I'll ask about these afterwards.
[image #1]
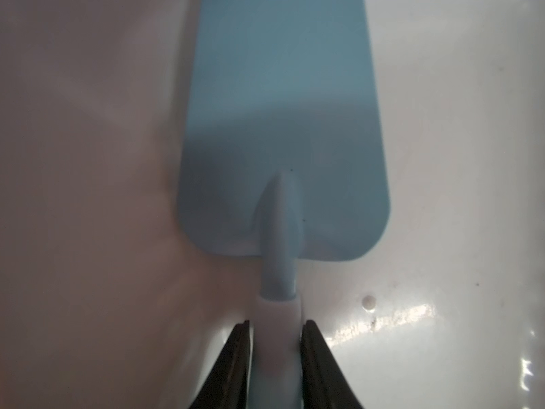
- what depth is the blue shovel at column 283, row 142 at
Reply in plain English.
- The distance from the camera to the blue shovel at column 283, row 142 is 9.0 cm.
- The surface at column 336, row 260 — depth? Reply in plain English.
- The camera is separated from the surface at column 336, row 260 by 9.8 cm.
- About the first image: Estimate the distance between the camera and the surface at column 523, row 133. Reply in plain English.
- The picture puts the surface at column 523, row 133 at a depth of 8.3 cm.
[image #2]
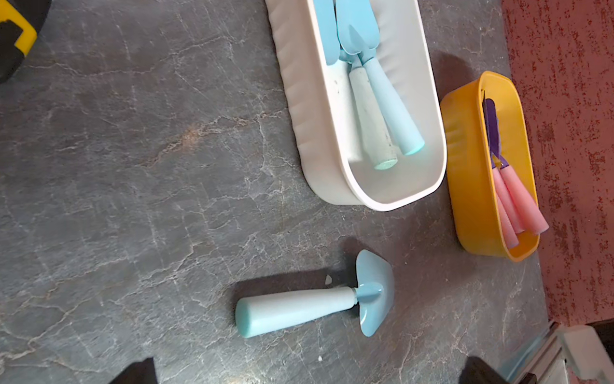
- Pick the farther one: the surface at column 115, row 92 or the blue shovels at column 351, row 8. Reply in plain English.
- In terms of distance to the camera, between the surface at column 115, row 92 and the blue shovels at column 351, row 8 the larger belongs to the blue shovels at column 351, row 8.
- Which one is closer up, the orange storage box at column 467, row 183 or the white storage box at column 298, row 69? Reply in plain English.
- Comparing the orange storage box at column 467, row 183 and the white storage box at column 298, row 69, the smaller distance from the camera belongs to the white storage box.
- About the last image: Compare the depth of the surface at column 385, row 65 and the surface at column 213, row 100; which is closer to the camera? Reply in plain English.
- In the comparison between the surface at column 385, row 65 and the surface at column 213, row 100, the closer to the camera is the surface at column 213, row 100.
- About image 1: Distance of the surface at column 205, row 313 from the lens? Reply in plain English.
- The distance from the camera to the surface at column 205, row 313 is 10.6 cm.
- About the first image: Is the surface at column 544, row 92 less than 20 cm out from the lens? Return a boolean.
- True
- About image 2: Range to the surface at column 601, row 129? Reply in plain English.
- Judging by eye, the surface at column 601, row 129 is 65.1 cm from the camera.
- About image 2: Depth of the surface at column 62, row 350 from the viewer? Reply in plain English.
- From the lens, the surface at column 62, row 350 is about 17.6 cm away.
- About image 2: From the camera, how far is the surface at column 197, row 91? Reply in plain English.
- The camera depth at the surface at column 197, row 91 is 24.3 cm.
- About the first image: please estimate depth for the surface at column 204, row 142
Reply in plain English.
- Relative to the camera, the surface at column 204, row 142 sits at a depth of 9.1 cm.
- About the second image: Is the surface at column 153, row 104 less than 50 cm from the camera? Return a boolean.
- True
